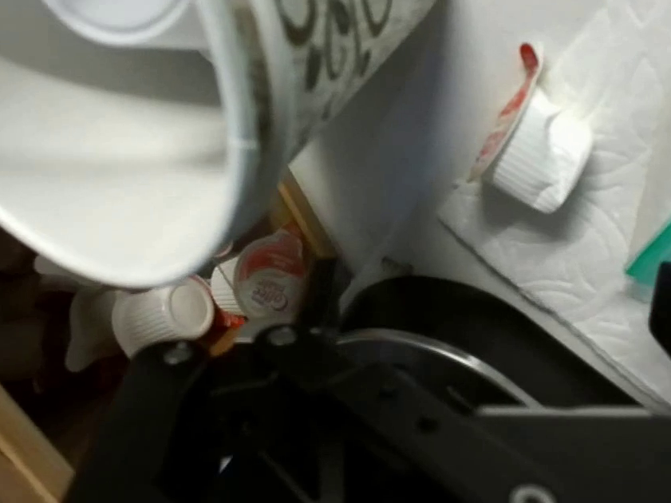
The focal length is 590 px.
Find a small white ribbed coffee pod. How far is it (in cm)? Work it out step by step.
Location: (165, 314)
Opposite edges: (113, 330), (212, 302)
Apparent size = sqrt((212 - 113)^2 + (330 - 302)^2) = 103 px
Physical size: about 4.1 cm
Depth = focal length * physical size / apparent size = 590 * 4.1 / 103 = 23.5 cm
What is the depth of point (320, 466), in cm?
9.9
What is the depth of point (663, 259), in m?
0.185
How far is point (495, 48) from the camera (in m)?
0.182
